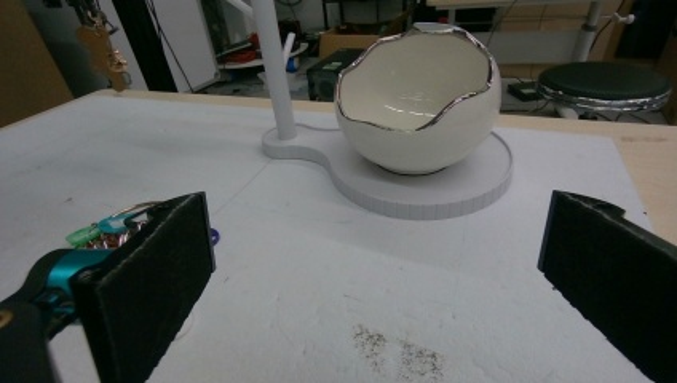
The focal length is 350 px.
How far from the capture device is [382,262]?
9.47 inches

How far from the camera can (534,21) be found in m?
1.70

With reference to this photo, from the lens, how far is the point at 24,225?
314 millimetres

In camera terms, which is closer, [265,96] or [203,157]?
[203,157]

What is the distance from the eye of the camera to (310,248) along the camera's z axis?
0.844ft

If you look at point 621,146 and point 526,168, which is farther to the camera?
point 621,146

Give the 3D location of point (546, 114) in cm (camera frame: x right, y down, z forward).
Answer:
(108.8, -40.1, 179.9)

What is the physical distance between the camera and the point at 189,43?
2.25 metres

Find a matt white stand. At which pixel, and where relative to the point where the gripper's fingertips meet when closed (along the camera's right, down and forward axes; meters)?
(447,192), offset (0.078, -0.005, 0.163)

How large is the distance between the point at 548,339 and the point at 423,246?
0.300 feet

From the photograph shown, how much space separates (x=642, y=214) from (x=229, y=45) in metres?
2.90

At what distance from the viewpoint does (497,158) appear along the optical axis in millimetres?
310

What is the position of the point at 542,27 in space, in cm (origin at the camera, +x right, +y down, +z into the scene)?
(100.3, -80.3, 169.6)

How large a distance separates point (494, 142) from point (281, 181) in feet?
0.68

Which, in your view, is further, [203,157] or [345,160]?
[203,157]

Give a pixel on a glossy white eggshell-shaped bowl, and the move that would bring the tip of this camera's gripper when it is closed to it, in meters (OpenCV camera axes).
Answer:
[415, 99], offset (0.066, -0.094, 0.220)

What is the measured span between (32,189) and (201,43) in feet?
7.48

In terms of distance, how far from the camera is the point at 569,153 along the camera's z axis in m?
0.33

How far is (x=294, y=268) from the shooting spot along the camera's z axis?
0.24 metres
